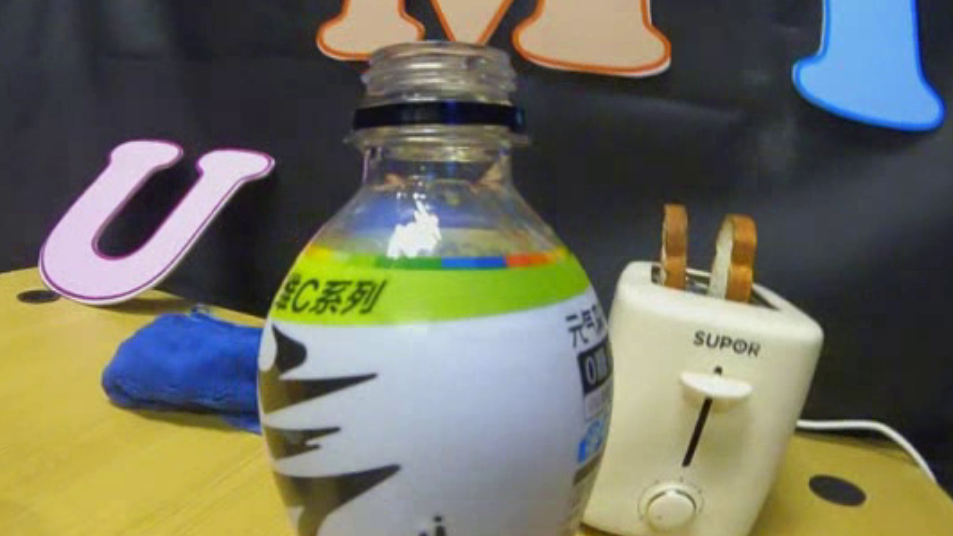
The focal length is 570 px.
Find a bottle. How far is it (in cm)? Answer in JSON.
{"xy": [437, 332], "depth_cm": 7.6}
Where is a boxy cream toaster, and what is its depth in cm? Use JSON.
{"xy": [716, 359], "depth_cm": 28.4}
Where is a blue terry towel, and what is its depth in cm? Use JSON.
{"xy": [182, 368], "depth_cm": 38.8}
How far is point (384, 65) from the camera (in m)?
0.093
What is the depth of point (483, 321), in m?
0.078
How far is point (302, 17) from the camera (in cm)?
62.1
